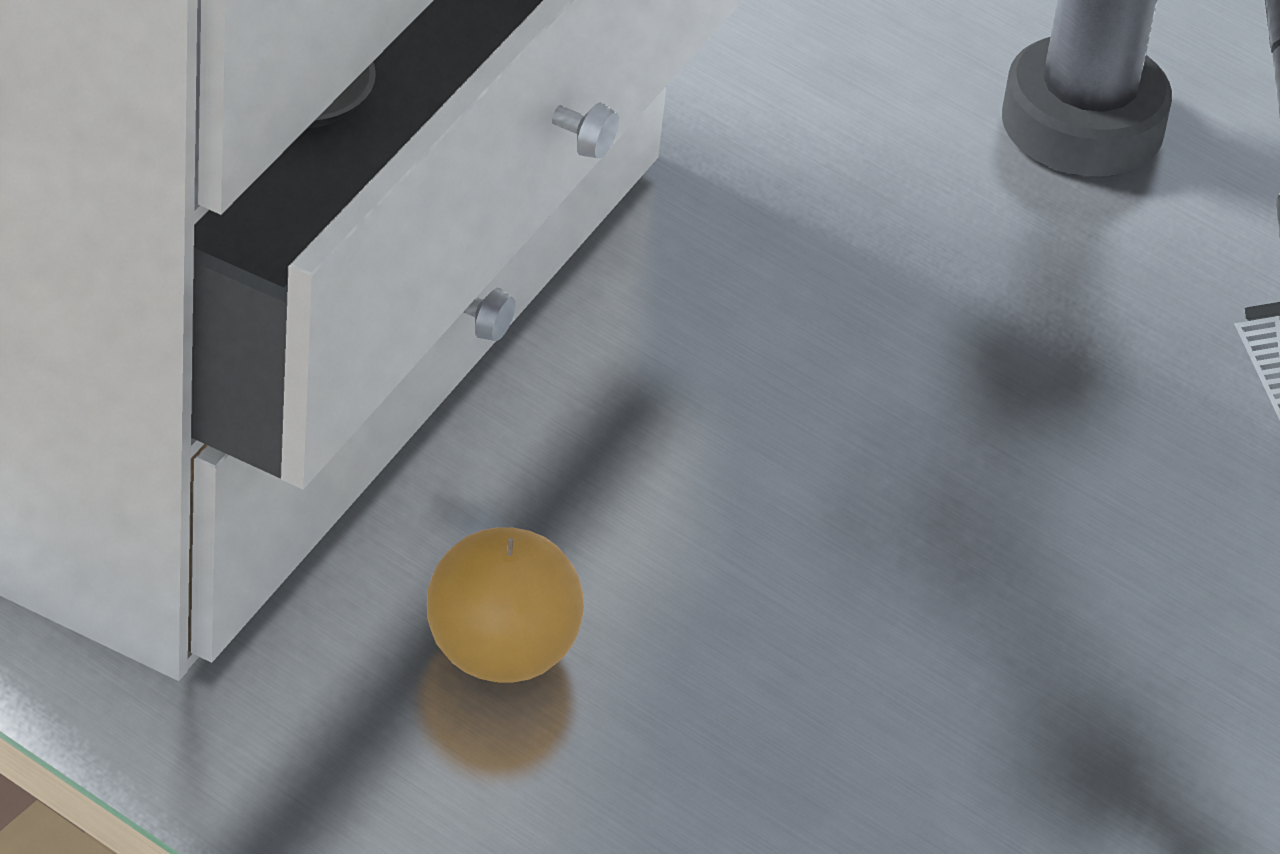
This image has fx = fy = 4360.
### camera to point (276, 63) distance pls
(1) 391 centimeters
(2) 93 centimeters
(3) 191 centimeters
(3)

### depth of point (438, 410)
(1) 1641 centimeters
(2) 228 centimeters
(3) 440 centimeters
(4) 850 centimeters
(2)

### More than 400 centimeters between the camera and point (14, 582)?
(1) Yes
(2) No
(2)

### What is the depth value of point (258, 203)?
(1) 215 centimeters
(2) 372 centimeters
(1)

